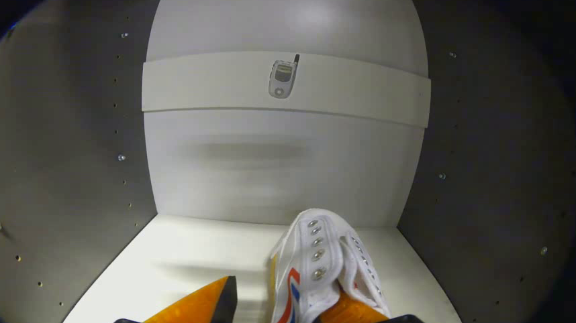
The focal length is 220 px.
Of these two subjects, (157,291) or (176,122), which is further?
(176,122)

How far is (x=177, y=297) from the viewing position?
0.126 meters

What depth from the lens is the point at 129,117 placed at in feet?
0.644

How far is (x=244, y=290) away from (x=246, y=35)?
28.4cm

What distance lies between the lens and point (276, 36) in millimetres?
200

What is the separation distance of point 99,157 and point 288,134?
7.64 inches

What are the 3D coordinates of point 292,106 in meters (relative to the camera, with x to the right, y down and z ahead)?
(0.005, -0.065, 0.219)

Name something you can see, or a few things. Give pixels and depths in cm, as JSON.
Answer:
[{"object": "pale cross rail", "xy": [210, 80], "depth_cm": 21.0}, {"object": "white shoe cabinet", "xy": [250, 157], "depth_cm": 23.6}]

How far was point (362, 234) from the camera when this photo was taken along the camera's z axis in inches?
9.74

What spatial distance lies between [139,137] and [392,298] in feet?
1.079

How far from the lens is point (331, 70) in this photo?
20.8 cm

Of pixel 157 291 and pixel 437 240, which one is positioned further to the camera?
pixel 437 240

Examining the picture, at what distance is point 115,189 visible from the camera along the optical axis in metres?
0.177

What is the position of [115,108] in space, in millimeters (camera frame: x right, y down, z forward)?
(-173, -70, 170)

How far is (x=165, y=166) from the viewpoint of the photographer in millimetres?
240

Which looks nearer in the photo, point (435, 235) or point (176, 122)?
point (435, 235)

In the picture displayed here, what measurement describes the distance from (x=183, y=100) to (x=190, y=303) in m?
0.221

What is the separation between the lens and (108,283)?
0.116 meters
